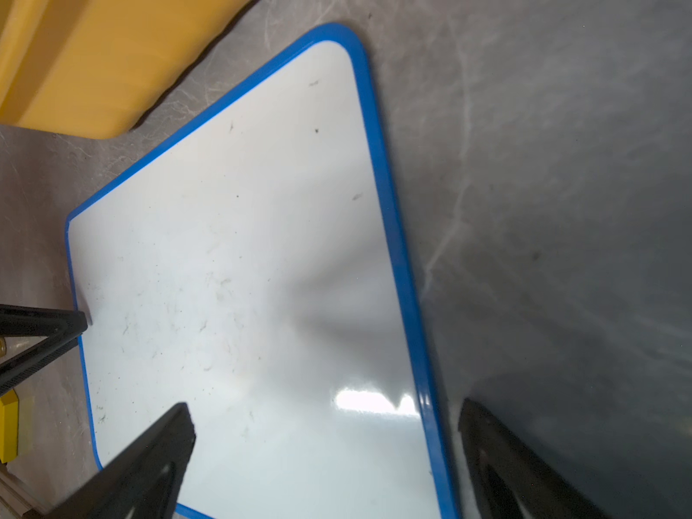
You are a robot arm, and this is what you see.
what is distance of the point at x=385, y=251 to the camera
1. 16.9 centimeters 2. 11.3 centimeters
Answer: 2
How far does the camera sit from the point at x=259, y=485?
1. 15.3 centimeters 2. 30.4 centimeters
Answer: 1
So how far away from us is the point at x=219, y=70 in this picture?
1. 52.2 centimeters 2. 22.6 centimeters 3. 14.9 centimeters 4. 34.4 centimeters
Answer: 3
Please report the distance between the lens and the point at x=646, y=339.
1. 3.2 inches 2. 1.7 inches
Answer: 1
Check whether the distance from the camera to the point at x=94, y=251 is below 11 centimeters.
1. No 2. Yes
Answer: 1
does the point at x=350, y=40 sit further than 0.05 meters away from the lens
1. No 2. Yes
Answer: 2
